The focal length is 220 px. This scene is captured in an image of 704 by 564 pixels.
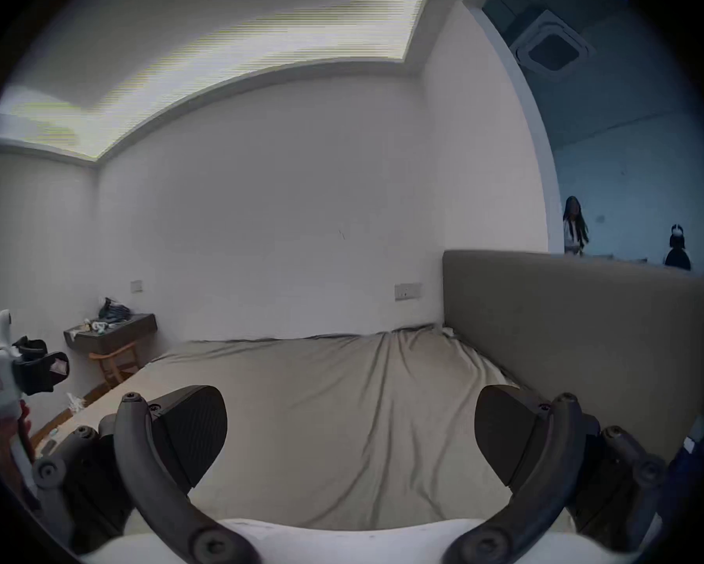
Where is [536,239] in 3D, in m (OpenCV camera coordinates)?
(0.675, -0.157, 0.627)

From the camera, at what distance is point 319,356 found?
3.807ft

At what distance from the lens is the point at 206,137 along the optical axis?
1.194 m

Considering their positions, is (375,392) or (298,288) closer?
(375,392)

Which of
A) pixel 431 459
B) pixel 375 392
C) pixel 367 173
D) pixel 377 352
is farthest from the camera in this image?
pixel 367 173

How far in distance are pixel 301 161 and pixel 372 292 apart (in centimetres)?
96.2

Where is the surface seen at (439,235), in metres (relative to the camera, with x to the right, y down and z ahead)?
(0.580, -0.307, 1.382)

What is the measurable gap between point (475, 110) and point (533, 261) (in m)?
0.795

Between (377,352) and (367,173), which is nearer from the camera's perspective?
(377,352)

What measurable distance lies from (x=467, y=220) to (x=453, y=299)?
1.547 ft

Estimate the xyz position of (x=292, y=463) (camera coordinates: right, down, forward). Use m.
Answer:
(-0.167, 0.507, 0.476)

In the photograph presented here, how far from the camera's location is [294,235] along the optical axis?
4.413ft

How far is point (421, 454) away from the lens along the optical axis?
1.572 feet

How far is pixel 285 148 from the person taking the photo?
4.115ft

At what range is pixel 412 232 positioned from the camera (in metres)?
1.373

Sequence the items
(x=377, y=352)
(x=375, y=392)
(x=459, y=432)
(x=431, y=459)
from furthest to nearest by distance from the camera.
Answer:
1. (x=377, y=352)
2. (x=375, y=392)
3. (x=459, y=432)
4. (x=431, y=459)

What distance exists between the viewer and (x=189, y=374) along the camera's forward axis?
93.5 centimetres

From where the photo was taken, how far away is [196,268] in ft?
4.395

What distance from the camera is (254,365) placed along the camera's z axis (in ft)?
3.538

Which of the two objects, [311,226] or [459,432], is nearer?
[459,432]

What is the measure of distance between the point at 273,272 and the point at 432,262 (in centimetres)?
104.0

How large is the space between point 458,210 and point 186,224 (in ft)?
5.986

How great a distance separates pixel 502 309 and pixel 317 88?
177.1 cm
